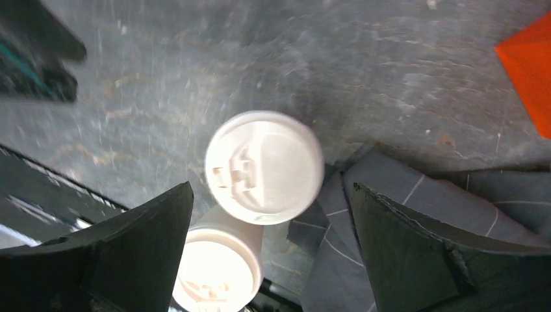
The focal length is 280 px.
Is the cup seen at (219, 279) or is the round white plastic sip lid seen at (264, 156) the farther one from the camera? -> The cup lies farther out.
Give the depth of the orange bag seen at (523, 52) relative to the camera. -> It's about 24.9 cm away.
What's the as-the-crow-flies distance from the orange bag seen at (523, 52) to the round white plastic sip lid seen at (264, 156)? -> The distance is about 25.1 cm.
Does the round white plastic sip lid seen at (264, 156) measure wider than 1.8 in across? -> yes
